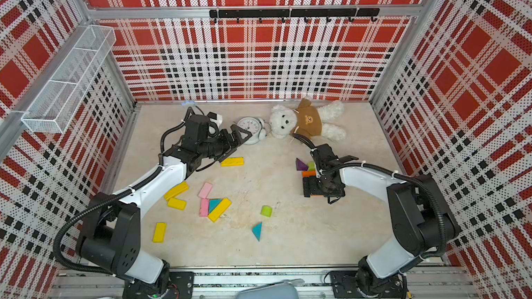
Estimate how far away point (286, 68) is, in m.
1.16
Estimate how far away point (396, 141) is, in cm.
111.4
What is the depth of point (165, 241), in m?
0.84
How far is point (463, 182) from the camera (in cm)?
77.4
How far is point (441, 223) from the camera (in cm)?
41.3
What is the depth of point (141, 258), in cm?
54.8
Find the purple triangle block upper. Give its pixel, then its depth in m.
(300, 166), 0.982 m
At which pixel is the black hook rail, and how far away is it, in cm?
(351, 13), 89.3 cm
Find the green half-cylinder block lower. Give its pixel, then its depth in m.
(267, 211), 0.889 m
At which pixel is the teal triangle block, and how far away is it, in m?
(257, 229), 0.848 m
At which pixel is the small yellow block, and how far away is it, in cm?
(176, 204), 90.7 cm
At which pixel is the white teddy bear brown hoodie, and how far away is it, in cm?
(309, 119), 106.3 cm
